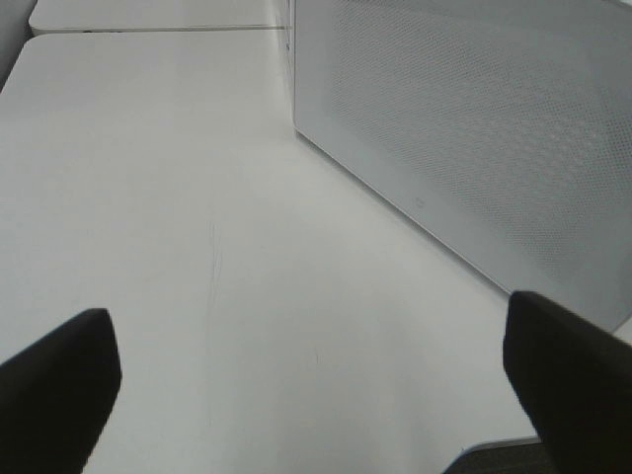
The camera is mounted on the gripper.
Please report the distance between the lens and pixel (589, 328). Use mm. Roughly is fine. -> I'd say 98 mm.
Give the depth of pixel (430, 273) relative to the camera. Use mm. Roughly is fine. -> Roughly 425 mm from the viewpoint.
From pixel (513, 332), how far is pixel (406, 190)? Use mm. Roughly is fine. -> Around 327 mm.
